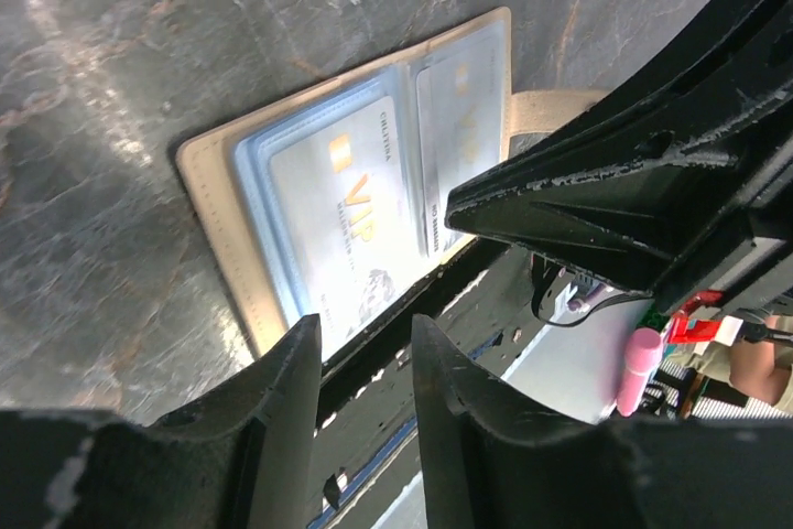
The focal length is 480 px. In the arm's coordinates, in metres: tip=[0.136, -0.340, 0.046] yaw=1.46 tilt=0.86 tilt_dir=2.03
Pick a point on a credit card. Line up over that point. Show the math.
Credit card: pixel (336, 171)
Spot straight below the gripper: (302, 289)
Gap right in the picture ~ 0.015 m
Gap up in the picture ~ 0.041 m
Picture right, in the arm's axes = (cos(yaw), sin(yaw)) = (cos(1.46), sin(1.46)) = (0.111, 0.994)
Picture up, in the arm's axes = (-sin(yaw), cos(yaw)) = (-0.994, 0.111)
Move = gap right * picture right + gap up * picture up = 0.015 * (0.111, 0.994) + 0.041 * (-0.994, 0.111) = (-0.039, 0.019) m
Goal = tip + move = (0.136, -0.340) + (-0.039, 0.019) = (0.097, -0.321) m
Length of the move = sqrt((-0.039)**2 + 0.019**2) = 0.043 m
Lined up before the move (within 0.02 m)? 0.043 >= 0.02, so no
